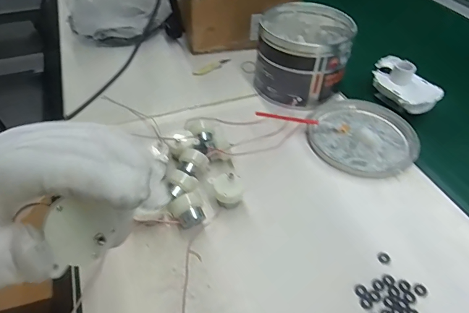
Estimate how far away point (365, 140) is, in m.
0.47
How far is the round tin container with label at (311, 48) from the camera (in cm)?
54.0
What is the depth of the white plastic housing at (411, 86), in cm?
52.5
